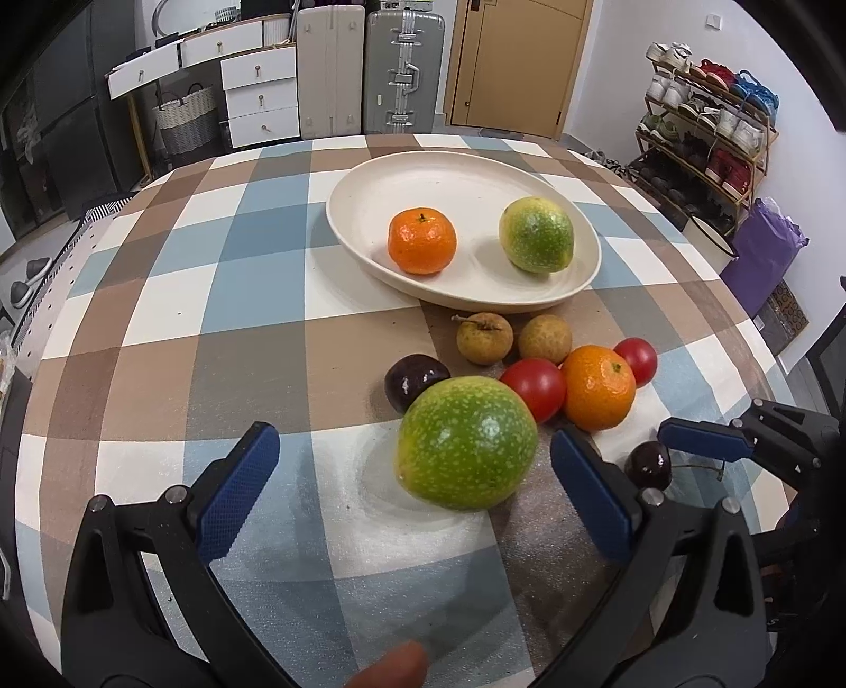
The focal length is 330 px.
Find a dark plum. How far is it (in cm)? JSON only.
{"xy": [415, 380], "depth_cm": 15.3}
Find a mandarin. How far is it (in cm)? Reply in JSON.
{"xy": [422, 241], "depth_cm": 20.6}
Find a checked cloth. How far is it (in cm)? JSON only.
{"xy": [212, 297], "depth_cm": 20.7}
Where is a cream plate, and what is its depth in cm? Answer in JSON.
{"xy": [370, 175], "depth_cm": 28.7}
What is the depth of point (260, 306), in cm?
20.5
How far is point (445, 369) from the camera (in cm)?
15.9
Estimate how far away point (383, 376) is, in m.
0.18
